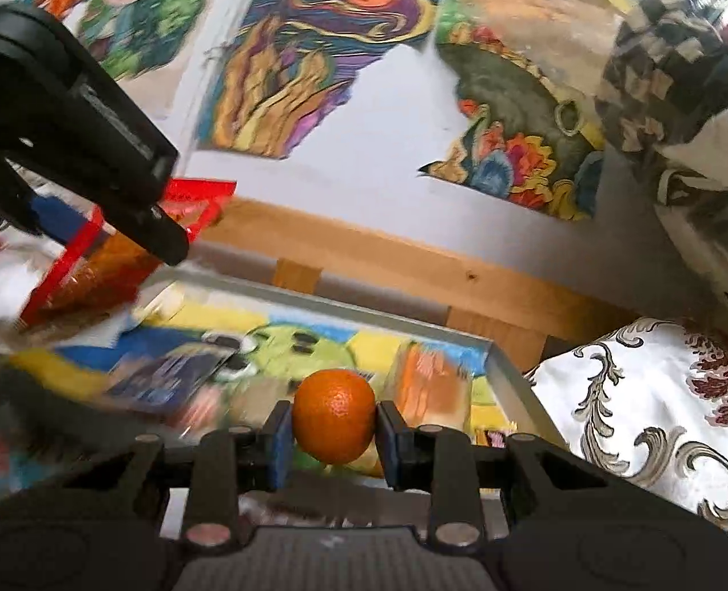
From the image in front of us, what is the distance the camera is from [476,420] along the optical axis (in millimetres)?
320

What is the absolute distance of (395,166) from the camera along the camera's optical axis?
19.73 inches

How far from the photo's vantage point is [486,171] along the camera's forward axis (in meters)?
0.499

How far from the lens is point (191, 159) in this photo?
1.652ft

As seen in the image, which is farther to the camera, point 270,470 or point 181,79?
point 181,79

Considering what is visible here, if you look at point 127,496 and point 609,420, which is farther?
point 609,420

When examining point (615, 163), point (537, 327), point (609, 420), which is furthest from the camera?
point (615, 163)

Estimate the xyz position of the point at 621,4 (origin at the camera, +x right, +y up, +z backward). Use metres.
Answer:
(0.408, 0.451, -0.447)

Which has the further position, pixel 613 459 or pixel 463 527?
pixel 613 459

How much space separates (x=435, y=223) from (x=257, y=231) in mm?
212

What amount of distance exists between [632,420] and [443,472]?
0.272 metres

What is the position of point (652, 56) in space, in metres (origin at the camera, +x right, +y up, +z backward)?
(0.239, 0.195, -0.244)

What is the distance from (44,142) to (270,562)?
107 mm

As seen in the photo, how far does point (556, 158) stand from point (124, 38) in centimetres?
65.0

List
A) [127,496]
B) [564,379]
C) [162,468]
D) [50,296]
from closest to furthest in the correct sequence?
1. [127,496]
2. [162,468]
3. [50,296]
4. [564,379]

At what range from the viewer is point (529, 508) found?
0.063m

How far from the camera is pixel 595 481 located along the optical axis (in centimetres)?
6.8

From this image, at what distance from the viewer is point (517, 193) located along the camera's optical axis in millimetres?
500

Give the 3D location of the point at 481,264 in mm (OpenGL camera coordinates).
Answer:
(126, 33, -441)

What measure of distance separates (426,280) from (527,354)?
14.1cm

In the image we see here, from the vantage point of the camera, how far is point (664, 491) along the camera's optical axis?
197 mm

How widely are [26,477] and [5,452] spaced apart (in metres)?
0.022

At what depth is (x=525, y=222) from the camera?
1.648 feet
